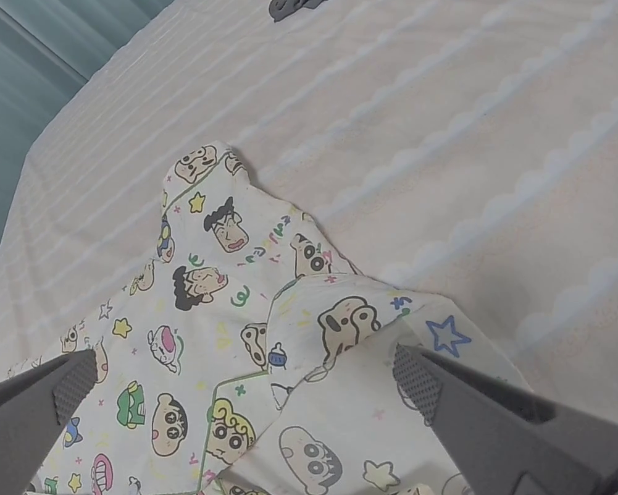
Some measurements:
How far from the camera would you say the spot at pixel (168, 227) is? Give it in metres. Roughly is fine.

The spot at pixel (168, 227) lies at roughly 0.33 metres from the camera.

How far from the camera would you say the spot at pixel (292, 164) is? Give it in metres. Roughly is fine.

The spot at pixel (292, 164) lies at roughly 0.31 metres from the camera.

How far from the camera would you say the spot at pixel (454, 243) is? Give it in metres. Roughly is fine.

The spot at pixel (454, 243) lies at roughly 0.22 metres from the camera.

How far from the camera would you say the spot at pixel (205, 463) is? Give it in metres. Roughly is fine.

The spot at pixel (205, 463) lies at roughly 0.21 metres from the camera.

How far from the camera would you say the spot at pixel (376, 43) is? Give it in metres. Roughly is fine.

The spot at pixel (376, 43) lies at roughly 0.32 metres from the camera.

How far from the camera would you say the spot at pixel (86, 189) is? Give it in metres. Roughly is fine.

The spot at pixel (86, 189) lies at roughly 0.51 metres from the camera.

